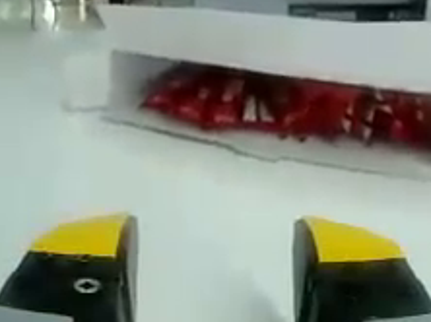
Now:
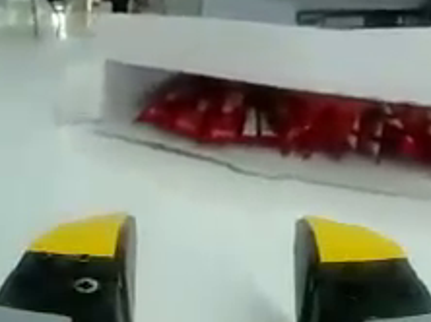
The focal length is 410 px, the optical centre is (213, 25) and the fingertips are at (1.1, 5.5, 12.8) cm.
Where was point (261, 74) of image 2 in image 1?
[260, 63]
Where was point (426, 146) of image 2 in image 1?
[414, 130]
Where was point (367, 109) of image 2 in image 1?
[360, 95]
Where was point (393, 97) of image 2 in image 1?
[383, 85]
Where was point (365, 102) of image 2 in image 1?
[358, 89]
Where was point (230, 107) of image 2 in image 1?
[229, 96]
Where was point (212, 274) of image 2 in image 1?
[211, 266]
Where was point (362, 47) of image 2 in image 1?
[355, 37]
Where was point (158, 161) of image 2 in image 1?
[162, 146]
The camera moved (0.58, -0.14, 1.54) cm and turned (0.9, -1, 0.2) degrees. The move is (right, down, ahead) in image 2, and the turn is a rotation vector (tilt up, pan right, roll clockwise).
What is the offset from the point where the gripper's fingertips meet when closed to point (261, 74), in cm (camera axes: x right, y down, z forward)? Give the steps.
In image 1: (260, 63)
Lens distortion: small
Corrected for the turn = (260, 63) rotated by (-0.9, 1, -0.2) degrees = (267, 69)
Parallax in x = 267 − 261 = 6 px, too small to triangulate
Depth ≈ 23.6 cm
Right of the camera = (x − centre x) × depth / focal length = (261 − 213) × 23.6 / 410 = 2.8 cm
Down from the camera = (y − centre y) × depth / focal length = (74 − 25) × 23.6 / 410 = 2.8 cm
From the fingertips = (right, down, depth) − fingertips = (2.8, 2.8, 23.6) − (1.1, 5.5, 12.8) = (1.7, -2.7, 10.8) cm
If I closed now, would that point be between the fingertips? no
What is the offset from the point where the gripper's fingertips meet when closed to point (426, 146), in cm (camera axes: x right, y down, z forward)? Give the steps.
In image 1: (414, 130)
Lens distortion: too large to triangulate
Depth ≈ 22.2 cm
Right of the camera ≈ 13.2 cm
Down from the camera ≈ 7.5 cm
From the fingertips = (right, down, depth) − fingertips = (13.2, 7.5, 22.2) − (1.1, 5.5, 12.8) = (12.1, 2.0, 9.4) cm
If I closed now, would that point be between the fingertips? no
